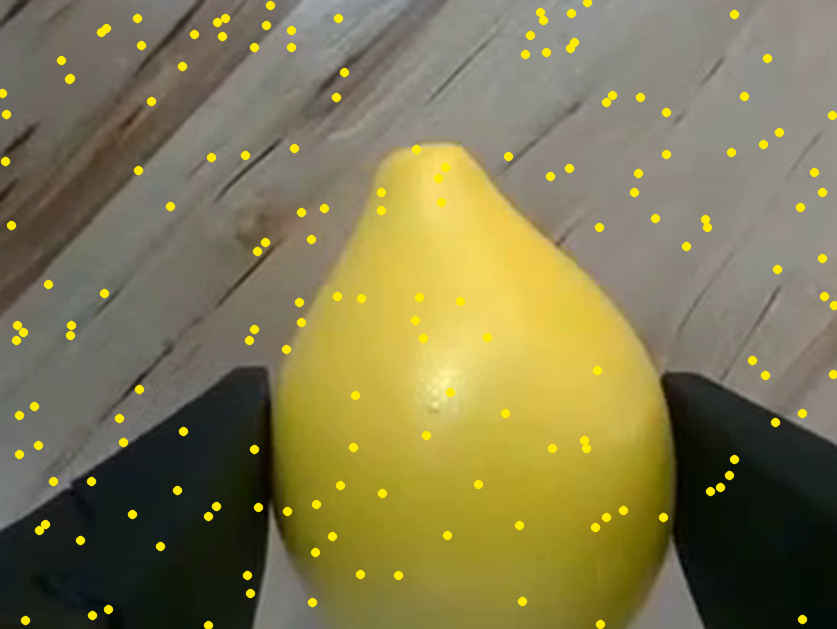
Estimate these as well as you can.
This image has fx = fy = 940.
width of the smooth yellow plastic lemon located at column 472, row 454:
4.4 centimetres.
